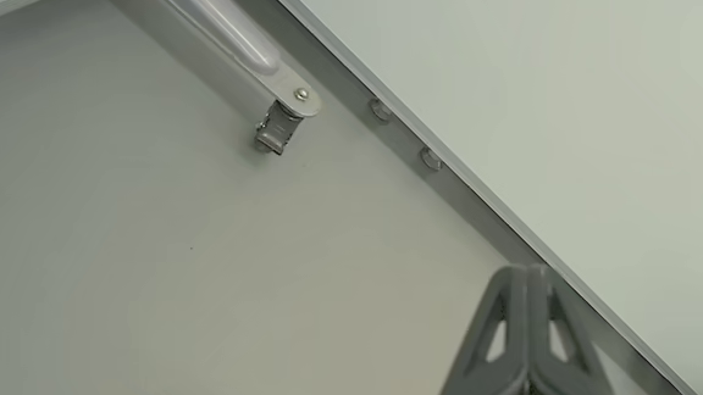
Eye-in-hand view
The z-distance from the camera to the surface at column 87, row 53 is 63.7 cm.
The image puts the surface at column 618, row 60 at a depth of 59.1 cm.
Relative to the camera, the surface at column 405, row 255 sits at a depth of 72.7 cm.
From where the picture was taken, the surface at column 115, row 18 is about 67.7 cm away.
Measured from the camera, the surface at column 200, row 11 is 62.4 cm away.
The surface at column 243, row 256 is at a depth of 60.9 cm.
